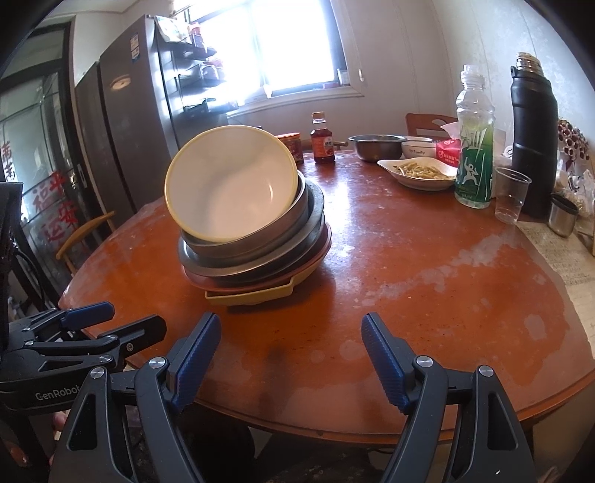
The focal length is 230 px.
| the white bowl at (418,149) depth | 17.3 inches |
| the sauce bottle at (322,139) observed depth | 22.7 inches |
| camera range to the green bottle at (474,141) | 8.9 inches |
| less depth (the spot at pixel (258,329) vs the fridge at (126,123)) | the spot at pixel (258,329) |
| measured depth of the steel bowl at (376,147) | 20.5 inches |
| the spot at pixel (360,302) camera range | 7.2 inches |
| more remote of the spot at pixel (174,224) and the spot at pixel (230,402) | the spot at pixel (174,224) |
